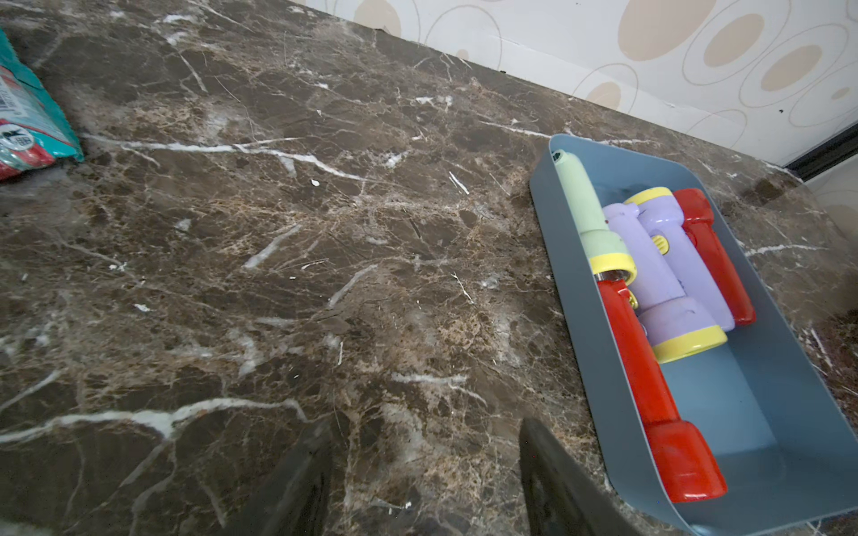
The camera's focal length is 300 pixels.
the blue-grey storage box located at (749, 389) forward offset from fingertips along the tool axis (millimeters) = 118
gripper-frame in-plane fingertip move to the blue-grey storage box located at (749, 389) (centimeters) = right: 27.1, then down: 11.1
